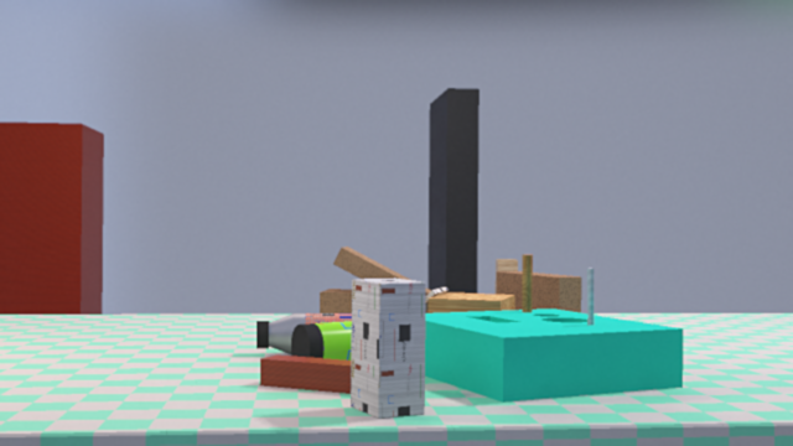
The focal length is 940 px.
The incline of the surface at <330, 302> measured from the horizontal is 90°.
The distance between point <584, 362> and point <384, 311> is 20.1 centimetres.
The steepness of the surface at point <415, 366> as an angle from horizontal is 90°.
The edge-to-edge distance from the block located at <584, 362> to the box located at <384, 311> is 8.1 centimetres.
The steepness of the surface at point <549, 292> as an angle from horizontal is 90°.
